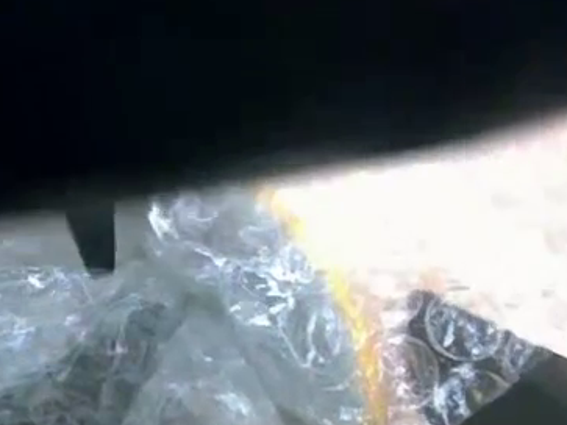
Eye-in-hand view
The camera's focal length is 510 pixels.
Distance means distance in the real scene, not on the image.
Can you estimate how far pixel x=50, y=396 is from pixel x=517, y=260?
Approx. 16.5 cm
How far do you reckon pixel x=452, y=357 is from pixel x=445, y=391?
Approx. 0.7 cm
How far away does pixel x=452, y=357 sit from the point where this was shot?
Approx. 8.6 cm
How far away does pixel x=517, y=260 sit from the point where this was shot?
Approx. 18.2 cm
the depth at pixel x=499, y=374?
Approx. 7.4 cm
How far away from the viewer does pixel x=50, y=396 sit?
Approx. 5.9 cm
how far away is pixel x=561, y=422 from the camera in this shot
Approx. 6.3 cm
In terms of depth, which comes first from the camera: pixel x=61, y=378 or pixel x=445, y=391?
Pixel x=61, y=378
